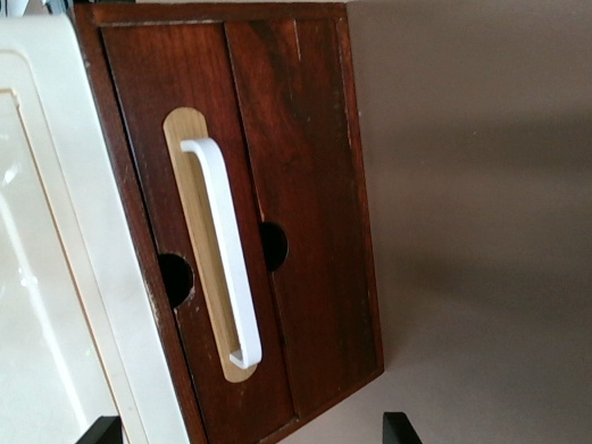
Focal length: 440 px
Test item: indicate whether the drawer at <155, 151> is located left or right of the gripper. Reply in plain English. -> Left, no doubt.
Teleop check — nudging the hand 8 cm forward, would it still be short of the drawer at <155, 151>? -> yes
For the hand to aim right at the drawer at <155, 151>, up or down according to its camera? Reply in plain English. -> Shift up.
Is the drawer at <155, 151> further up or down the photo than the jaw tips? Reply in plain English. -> The drawer at <155, 151> is further up in the photo.
